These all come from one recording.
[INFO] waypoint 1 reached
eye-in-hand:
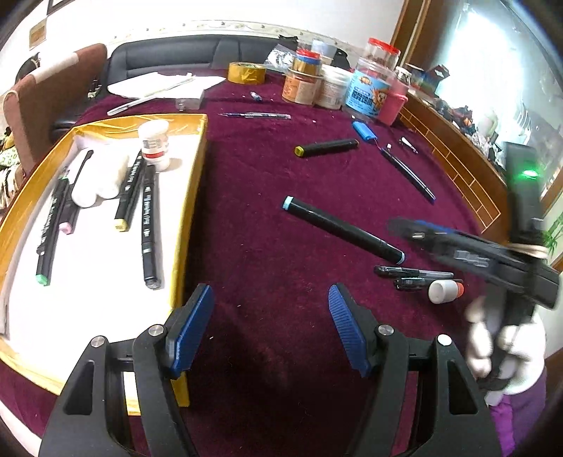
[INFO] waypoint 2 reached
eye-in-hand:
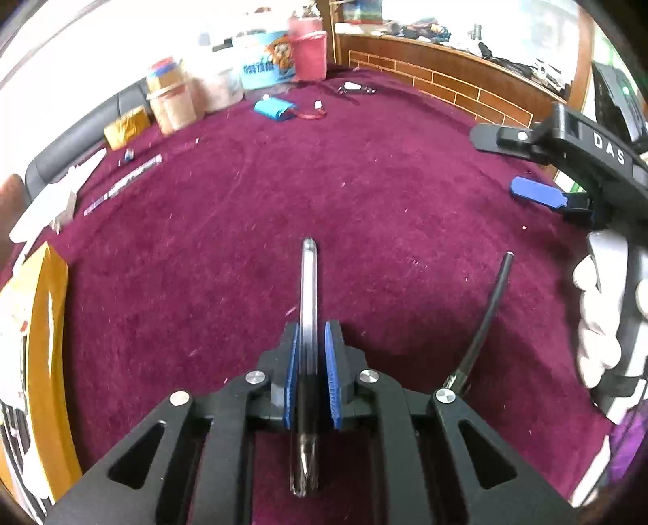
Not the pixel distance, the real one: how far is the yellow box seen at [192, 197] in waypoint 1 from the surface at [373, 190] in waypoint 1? 24.5 centimetres
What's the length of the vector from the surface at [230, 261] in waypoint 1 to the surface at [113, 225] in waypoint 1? 12.2 centimetres
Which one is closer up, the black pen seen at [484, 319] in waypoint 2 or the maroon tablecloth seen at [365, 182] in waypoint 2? the black pen
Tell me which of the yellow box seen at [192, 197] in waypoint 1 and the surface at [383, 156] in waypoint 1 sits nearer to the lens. the yellow box seen at [192, 197] in waypoint 1
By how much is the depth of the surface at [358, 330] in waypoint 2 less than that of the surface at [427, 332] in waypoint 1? 3.8 centimetres
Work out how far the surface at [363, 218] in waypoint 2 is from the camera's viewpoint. 17.2 centimetres
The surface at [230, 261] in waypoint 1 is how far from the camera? 17.8 centimetres
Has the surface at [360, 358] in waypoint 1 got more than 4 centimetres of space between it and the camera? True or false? true
